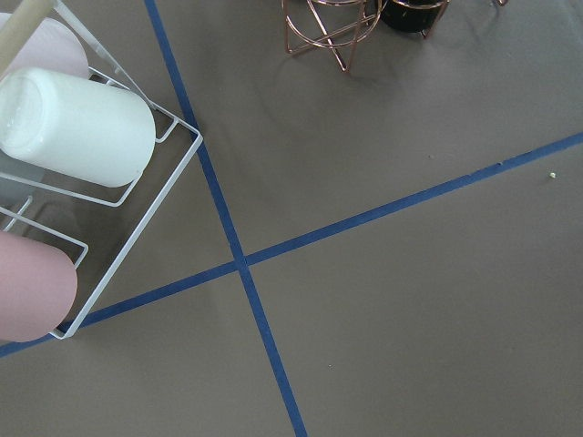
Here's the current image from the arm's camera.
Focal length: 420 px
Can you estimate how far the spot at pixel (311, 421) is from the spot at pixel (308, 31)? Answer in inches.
14.6 inches.
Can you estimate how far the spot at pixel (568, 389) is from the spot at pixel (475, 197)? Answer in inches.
7.5 inches.
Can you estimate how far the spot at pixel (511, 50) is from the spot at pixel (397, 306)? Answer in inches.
11.0 inches.
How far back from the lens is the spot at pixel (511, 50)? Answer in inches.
16.6 inches.
